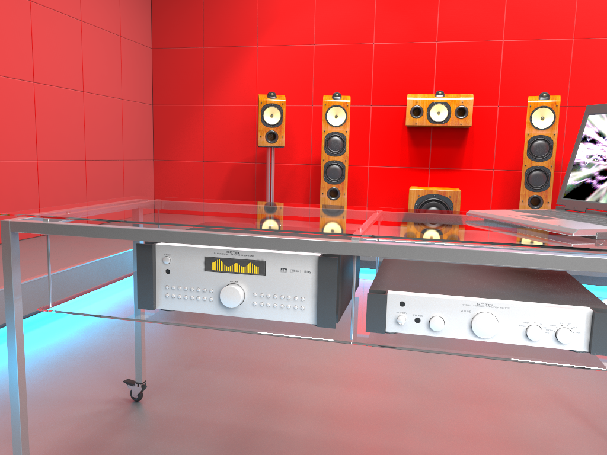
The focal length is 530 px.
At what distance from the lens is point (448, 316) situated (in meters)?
0.99

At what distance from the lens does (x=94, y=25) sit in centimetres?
394

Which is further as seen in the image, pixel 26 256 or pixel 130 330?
pixel 26 256

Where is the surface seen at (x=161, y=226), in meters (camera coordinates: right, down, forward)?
(-1.11, -0.01, 4.11)

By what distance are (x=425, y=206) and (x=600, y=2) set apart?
6.60ft

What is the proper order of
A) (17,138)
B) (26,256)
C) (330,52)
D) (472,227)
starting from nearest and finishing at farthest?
(472,227)
(26,256)
(17,138)
(330,52)

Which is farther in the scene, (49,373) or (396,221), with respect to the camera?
(49,373)

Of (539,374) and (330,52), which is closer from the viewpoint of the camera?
(539,374)

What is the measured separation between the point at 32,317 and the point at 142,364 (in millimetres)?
1207

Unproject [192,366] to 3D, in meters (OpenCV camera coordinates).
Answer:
(-0.44, 0.55, 2.06)

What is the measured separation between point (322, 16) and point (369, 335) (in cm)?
386

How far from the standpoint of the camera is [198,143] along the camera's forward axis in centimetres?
476

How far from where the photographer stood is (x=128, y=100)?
4.43 metres

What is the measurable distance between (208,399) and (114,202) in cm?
77

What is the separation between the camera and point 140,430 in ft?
5.18

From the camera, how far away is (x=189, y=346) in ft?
7.44

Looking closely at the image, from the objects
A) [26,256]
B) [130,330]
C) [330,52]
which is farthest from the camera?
[330,52]

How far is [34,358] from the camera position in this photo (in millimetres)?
2103

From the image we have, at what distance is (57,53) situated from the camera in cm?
357

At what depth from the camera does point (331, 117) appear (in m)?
3.92

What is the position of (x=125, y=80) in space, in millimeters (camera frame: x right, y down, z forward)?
(-1479, -1227, 4378)

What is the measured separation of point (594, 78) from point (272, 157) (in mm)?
2501

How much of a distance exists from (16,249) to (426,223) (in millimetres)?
906
